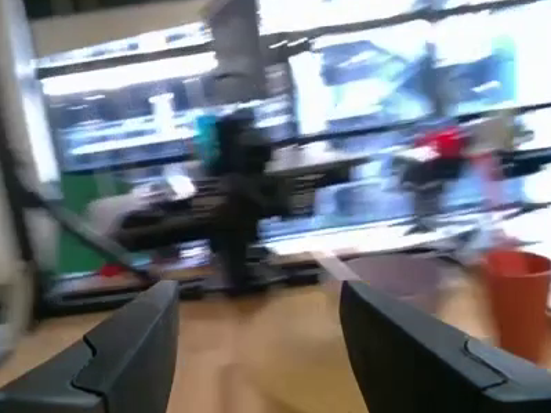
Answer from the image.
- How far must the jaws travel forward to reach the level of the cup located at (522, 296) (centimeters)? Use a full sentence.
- The approach depth from the fingertips to the cup located at (522, 296) is about 28.9 cm.
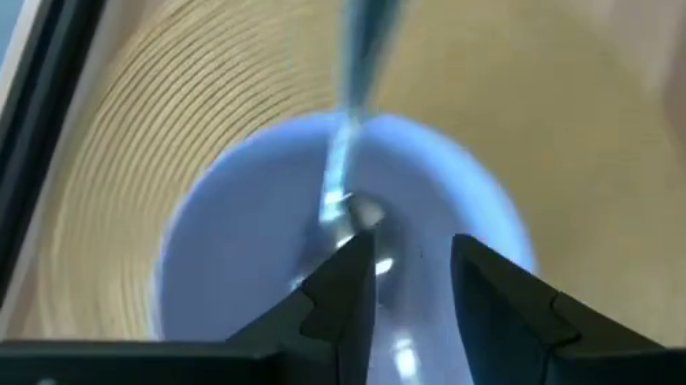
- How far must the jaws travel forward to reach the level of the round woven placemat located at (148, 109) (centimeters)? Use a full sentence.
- The approach depth from the fingertips to the round woven placemat located at (148, 109) is about 15.0 cm.
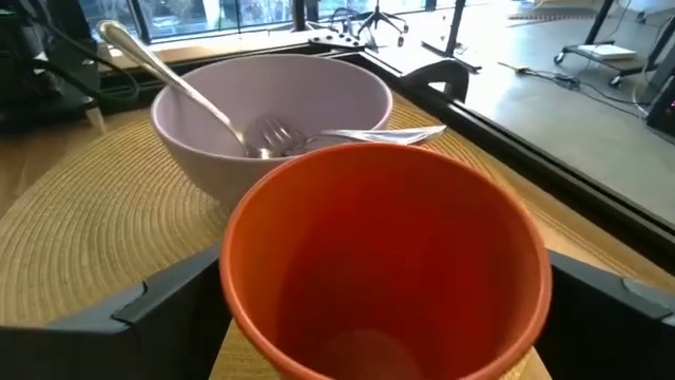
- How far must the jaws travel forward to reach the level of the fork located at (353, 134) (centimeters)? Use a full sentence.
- The approach depth from the fingertips to the fork located at (353, 134) is about 8.5 cm.
